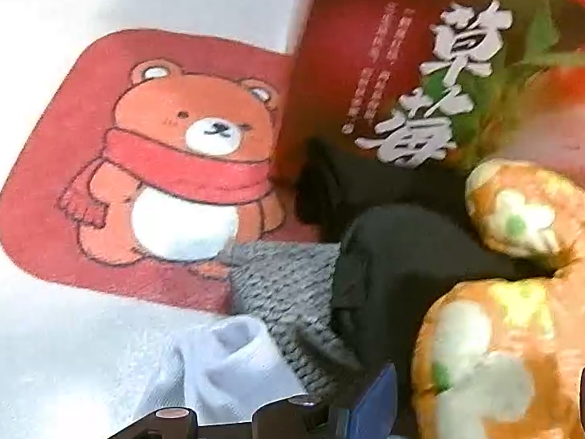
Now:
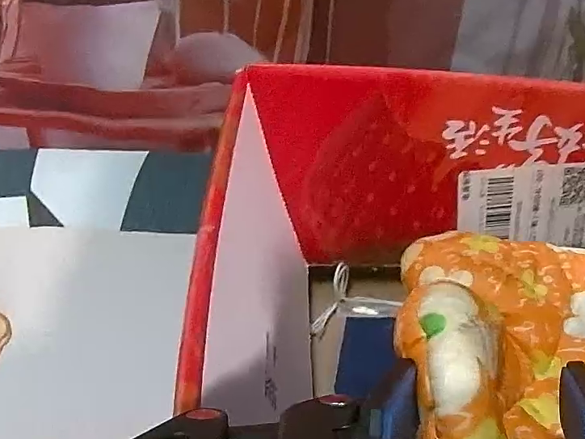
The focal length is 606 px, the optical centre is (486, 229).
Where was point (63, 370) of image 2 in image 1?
out of view
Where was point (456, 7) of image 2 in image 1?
out of view
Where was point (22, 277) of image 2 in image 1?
out of view
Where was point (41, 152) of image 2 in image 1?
out of view
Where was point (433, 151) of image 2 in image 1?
out of view
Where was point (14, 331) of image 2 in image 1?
out of view
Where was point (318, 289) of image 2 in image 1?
out of view
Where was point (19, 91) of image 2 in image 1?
out of view
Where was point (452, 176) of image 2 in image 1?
out of view
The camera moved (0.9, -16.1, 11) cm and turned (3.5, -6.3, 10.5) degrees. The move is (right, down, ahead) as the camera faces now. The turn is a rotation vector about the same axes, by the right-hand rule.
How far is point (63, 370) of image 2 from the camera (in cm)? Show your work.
Same point in image 1: out of view, so can't triangulate
Depth by eye ≈ 23.3 cm
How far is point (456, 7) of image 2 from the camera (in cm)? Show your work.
Same point in image 1: out of view, so can't triangulate
Depth by eye ≈ 46.7 cm
